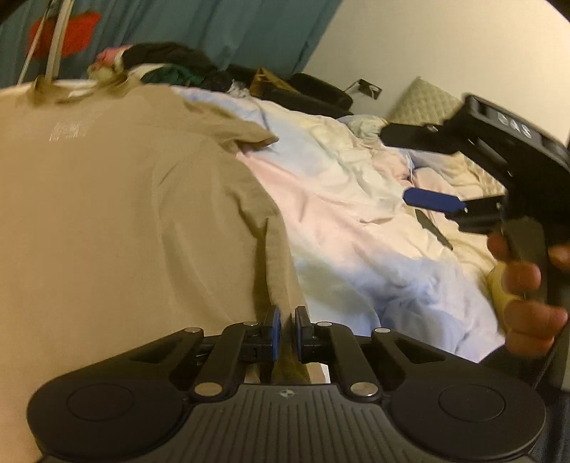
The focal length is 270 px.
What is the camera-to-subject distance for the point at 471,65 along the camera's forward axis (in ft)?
3.157

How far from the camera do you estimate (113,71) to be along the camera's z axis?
33.72 inches

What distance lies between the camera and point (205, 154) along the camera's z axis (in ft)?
1.039

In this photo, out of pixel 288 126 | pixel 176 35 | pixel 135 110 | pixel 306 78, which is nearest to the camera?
pixel 135 110

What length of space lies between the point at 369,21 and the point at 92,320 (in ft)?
6.879

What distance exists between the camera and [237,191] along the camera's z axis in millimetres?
268

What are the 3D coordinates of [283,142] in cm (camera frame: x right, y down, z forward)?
(-1.0, -20.0, 50.0)

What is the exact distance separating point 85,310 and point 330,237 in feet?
0.887

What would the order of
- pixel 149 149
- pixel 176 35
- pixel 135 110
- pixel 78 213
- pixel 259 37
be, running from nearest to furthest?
pixel 78 213, pixel 149 149, pixel 135 110, pixel 176 35, pixel 259 37

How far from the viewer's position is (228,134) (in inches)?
15.57

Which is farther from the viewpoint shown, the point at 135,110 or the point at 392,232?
the point at 392,232

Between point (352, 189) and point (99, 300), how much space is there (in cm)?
45.4

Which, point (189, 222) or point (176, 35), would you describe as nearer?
point (189, 222)

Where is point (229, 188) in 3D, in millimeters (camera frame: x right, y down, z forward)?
(-62, -58, 270)

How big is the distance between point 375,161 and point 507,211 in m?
0.631

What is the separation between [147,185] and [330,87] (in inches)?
67.77

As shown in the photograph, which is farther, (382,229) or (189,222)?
(382,229)

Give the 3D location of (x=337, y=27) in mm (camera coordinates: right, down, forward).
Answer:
(367, -1633, 1491)

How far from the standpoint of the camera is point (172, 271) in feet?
0.591

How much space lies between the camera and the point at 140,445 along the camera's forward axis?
0.118ft

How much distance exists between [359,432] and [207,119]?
1.561ft

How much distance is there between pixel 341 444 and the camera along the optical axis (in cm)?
4.2

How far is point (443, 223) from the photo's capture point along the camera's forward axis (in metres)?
0.655
